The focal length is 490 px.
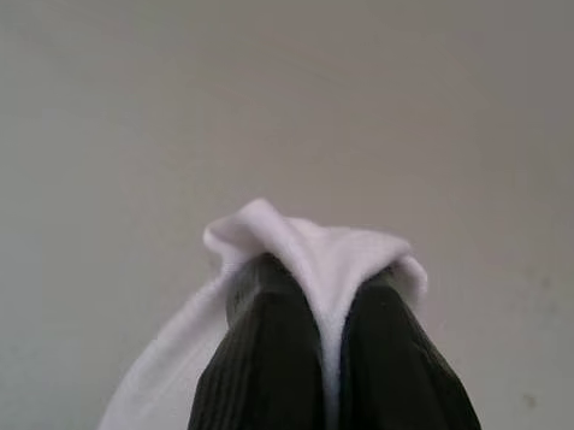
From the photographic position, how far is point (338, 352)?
0.229ft

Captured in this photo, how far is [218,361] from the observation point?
66 millimetres

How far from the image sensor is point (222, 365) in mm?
64

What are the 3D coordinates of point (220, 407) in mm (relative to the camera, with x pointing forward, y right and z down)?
(59, -8, 24)

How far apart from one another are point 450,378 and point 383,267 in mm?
26

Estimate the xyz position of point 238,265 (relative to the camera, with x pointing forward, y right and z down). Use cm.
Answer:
(10.0, -1.0, 1.0)

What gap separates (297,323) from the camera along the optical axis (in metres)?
0.067

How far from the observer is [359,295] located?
7.7 cm

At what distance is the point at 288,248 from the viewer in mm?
83

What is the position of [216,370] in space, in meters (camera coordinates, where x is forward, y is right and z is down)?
(0.065, -0.010, 0.021)

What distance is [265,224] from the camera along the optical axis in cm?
9.0

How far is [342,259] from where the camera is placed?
0.275 ft

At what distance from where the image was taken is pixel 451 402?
0.203 ft
